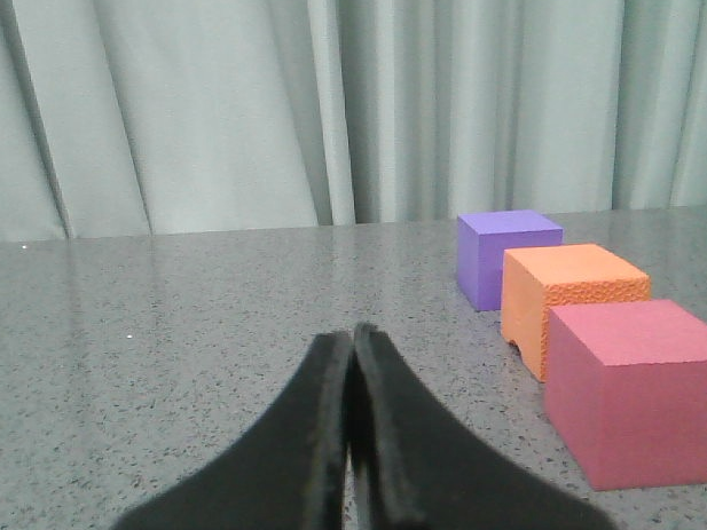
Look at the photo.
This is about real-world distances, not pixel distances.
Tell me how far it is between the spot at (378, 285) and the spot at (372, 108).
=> 10.3 inches
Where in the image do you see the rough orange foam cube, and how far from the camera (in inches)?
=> (572, 271), 12.5 inches
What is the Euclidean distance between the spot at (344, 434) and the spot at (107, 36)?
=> 24.6 inches
